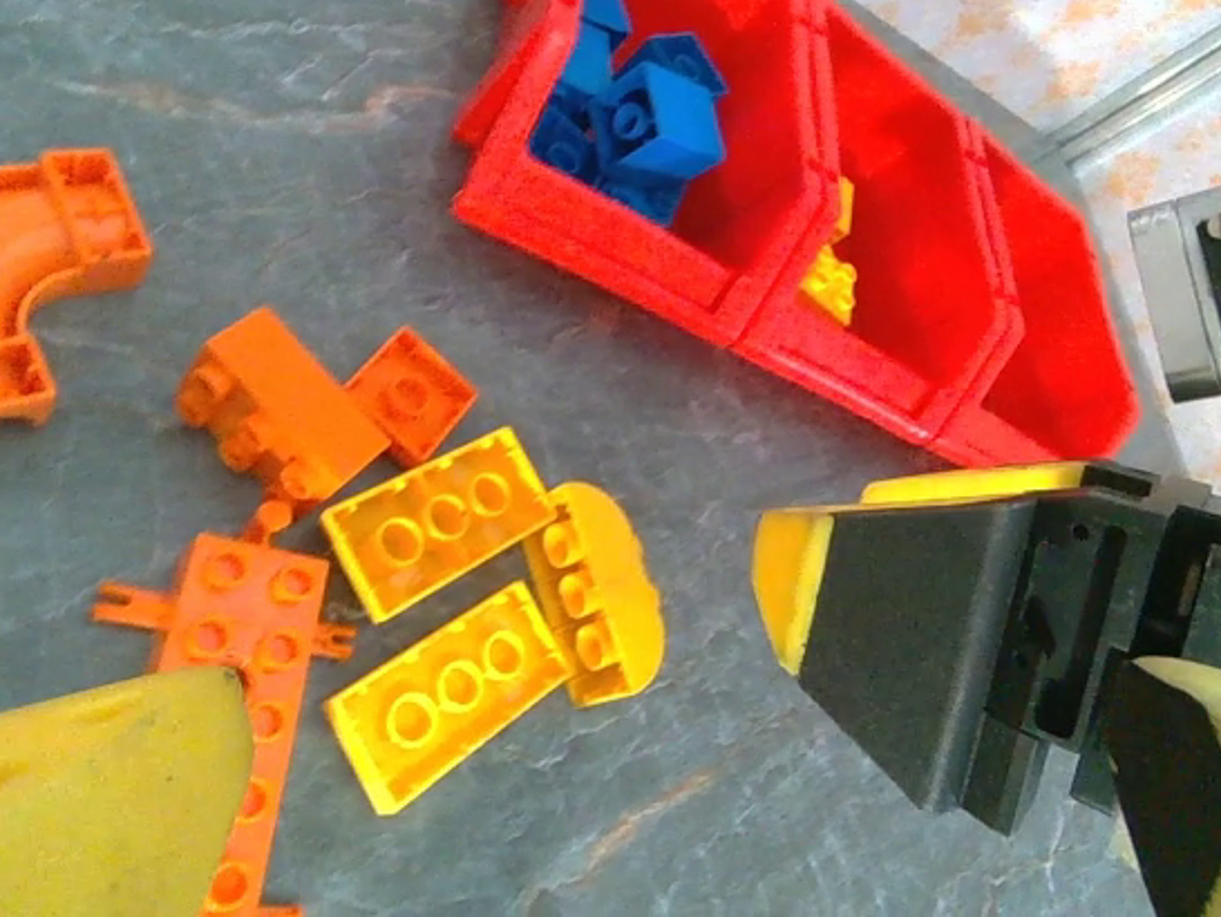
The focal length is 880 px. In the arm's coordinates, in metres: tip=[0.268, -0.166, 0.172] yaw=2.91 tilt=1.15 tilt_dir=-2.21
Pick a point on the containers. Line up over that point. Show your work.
Containers: at (629, 242)
Where the gripper would land: (216, 817)
Error right in the image ≈ 0.082 m
Error up in the image ≈ 0.185 m
Image right, in the arm's axes = (cos(yaw), sin(yaw)) = (cos(2.91), sin(2.91)) = (-0.973, 0.230)
Image up, in the arm's axes = (-sin(yaw), cos(yaw)) = (-0.230, -0.973)
Move = error right · image right + error up · image up = 0.082 · (-0.973, 0.230) + 0.185 · (-0.230, -0.973) = (-0.122, -0.161) m
Target = tip + move = (0.268, -0.166) + (-0.122, -0.161) = (0.146, -0.327) m
Length of the move = √((-0.122)² + (-0.161)²) = 0.202 m
Lined up before moving (within 0.02 m)? 0.202 ≥ 0.02, so no
